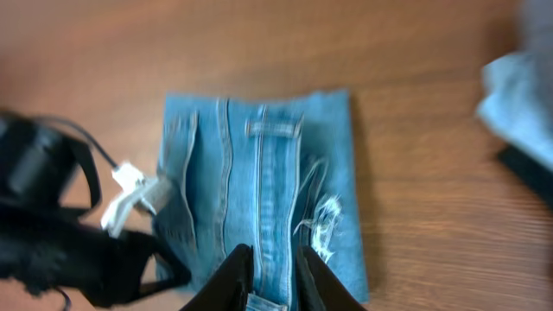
Compared with the jaws, is the jeans at (256, 155) on the left or the right? Format: JSON
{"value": "left"}
In the direction the gripper is pointing, how far off is the jeans at (256, 155), in centimetres? Format: JSON
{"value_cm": 20.0}
